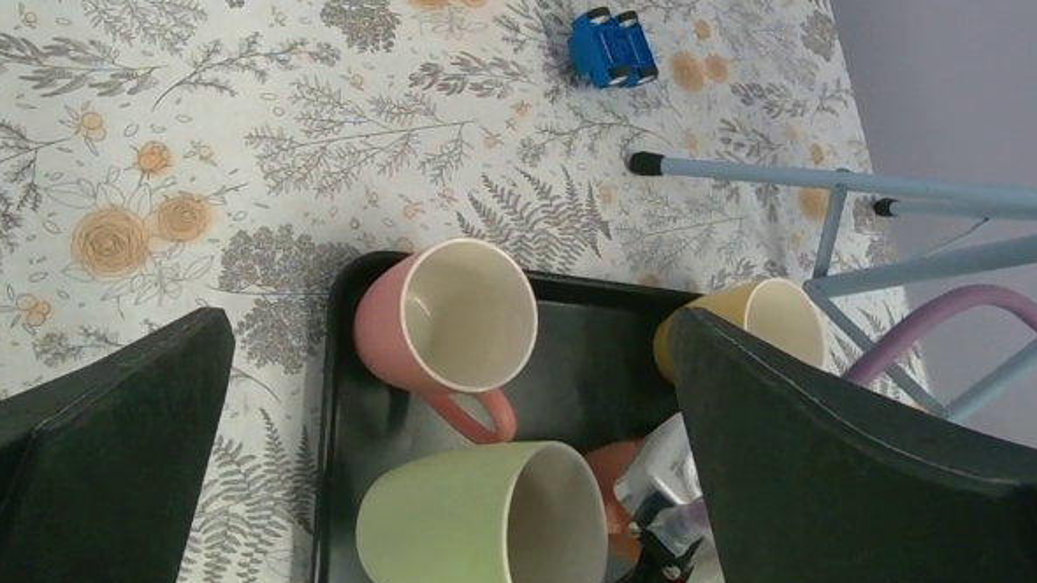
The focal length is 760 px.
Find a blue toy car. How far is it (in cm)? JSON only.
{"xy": [609, 44], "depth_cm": 59.1}
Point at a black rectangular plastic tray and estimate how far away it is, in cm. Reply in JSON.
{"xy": [589, 394], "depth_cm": 54.6}
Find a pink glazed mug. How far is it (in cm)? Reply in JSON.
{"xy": [449, 320], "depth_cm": 46.5}
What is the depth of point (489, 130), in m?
0.560
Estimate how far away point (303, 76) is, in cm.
49.8
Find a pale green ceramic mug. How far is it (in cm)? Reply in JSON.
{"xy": [480, 518], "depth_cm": 31.2}
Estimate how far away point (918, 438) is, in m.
0.080
